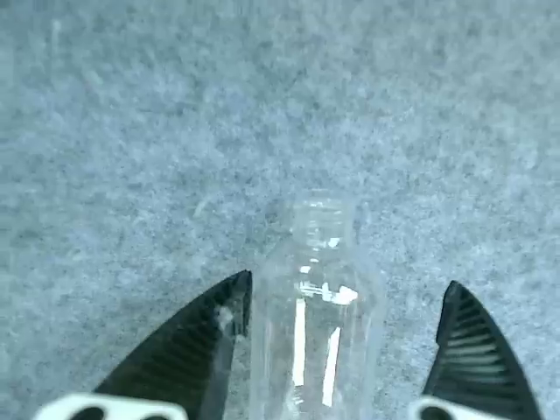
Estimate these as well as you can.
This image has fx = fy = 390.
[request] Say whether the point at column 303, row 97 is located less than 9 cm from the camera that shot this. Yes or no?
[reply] no
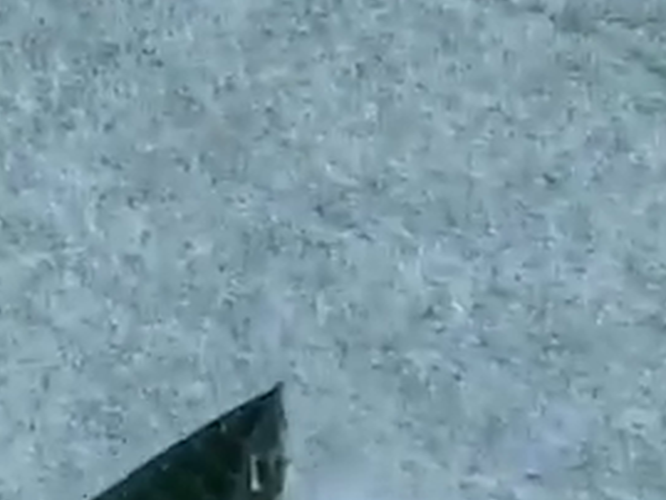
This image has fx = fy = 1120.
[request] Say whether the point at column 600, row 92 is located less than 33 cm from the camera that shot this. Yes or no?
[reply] yes
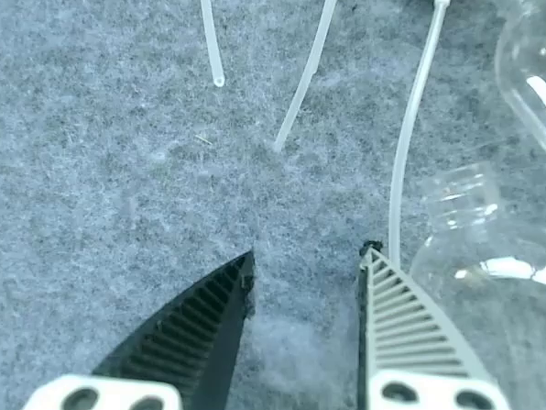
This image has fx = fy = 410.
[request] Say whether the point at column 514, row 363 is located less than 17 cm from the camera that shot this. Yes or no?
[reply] yes
